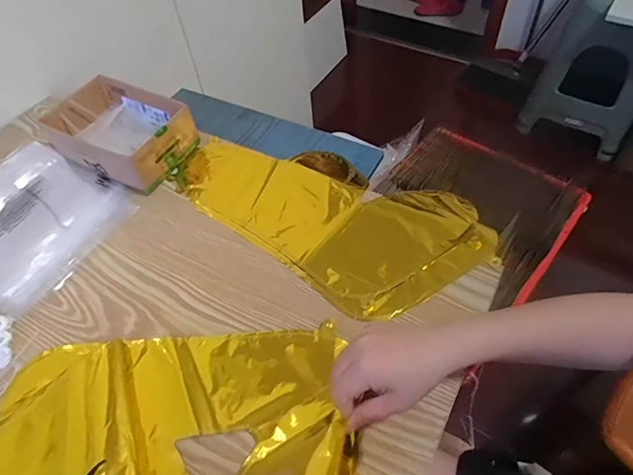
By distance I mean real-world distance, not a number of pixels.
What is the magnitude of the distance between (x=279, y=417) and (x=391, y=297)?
175 mm

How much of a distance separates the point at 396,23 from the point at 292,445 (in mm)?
2674

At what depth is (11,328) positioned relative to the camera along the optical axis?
493 millimetres

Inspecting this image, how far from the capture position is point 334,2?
2042 mm

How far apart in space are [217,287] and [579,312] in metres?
0.374

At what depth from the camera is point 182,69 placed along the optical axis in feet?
3.405

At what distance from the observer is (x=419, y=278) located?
500mm

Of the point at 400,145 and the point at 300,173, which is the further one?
the point at 400,145

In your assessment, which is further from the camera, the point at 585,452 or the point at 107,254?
the point at 585,452

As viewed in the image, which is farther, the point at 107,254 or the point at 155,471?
the point at 107,254

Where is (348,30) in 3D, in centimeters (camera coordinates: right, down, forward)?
(17.0, -109.6, 228.8)

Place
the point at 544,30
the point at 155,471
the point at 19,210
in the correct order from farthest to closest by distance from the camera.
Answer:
the point at 544,30, the point at 19,210, the point at 155,471

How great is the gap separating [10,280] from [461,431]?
801 millimetres

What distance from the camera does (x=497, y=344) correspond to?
381mm

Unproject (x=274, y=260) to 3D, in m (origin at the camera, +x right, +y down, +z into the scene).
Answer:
(-0.051, 0.028, 0.528)

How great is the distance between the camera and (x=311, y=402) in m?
0.417

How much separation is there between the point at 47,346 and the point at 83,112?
1.187 feet

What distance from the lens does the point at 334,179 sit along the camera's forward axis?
610 millimetres

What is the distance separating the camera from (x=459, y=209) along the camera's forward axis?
561 mm

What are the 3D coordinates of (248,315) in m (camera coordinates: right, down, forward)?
(-0.077, 0.089, 0.488)

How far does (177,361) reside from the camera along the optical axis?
1.491 feet

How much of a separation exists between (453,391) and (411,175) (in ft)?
1.901

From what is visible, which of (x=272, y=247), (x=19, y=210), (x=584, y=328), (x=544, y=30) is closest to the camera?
(x=584, y=328)
